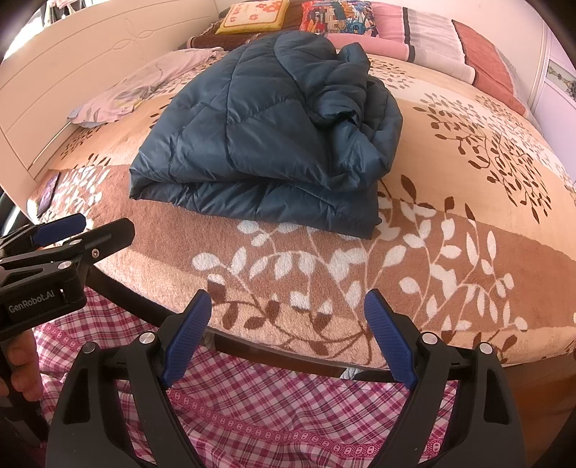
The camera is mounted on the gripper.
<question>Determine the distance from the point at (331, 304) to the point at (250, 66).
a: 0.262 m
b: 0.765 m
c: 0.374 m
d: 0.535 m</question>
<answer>a</answer>
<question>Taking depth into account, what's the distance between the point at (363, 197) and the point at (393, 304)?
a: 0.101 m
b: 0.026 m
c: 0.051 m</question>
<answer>a</answer>
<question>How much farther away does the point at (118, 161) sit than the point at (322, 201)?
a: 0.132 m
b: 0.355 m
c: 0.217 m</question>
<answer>a</answer>
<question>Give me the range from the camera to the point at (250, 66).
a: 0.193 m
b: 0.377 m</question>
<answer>a</answer>
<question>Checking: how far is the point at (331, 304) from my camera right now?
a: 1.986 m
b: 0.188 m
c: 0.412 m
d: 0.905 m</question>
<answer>b</answer>
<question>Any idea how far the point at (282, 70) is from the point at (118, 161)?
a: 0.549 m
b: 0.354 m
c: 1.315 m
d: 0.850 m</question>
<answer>b</answer>
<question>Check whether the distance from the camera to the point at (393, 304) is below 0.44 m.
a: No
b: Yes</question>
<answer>b</answer>
